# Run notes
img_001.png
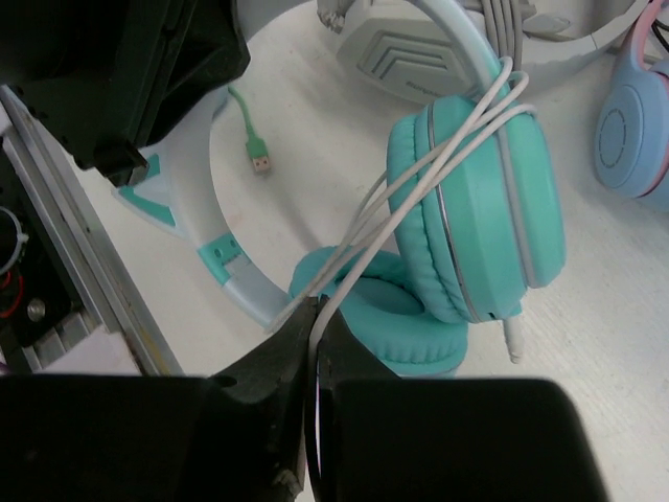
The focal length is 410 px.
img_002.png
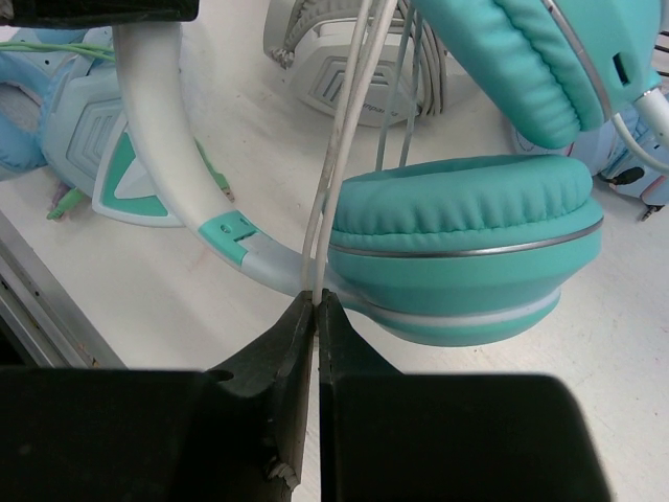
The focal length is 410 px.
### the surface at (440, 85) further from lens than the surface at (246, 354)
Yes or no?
yes

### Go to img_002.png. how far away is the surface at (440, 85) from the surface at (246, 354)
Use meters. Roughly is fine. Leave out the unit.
0.26

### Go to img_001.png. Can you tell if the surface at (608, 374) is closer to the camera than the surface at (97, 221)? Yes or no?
yes

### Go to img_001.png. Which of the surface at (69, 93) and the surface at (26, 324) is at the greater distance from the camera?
surface at (26, 324)

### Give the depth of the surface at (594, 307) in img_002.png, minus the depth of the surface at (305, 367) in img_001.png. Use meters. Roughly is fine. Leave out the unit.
0.21

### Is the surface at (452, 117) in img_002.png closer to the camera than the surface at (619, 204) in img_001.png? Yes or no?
no

